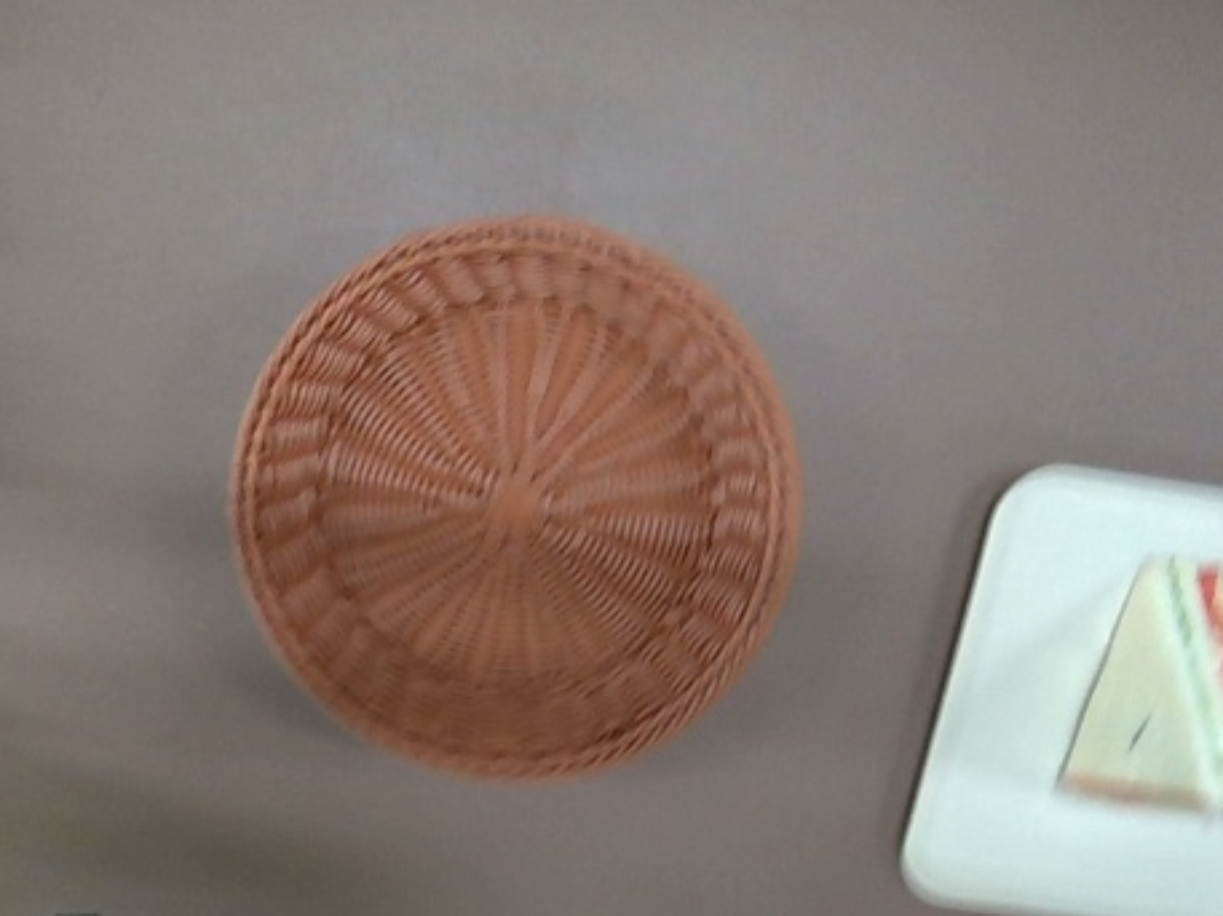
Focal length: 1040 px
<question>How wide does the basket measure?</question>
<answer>about 11.4 inches</answer>
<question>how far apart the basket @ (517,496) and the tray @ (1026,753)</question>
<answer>about 13.4 inches</answer>
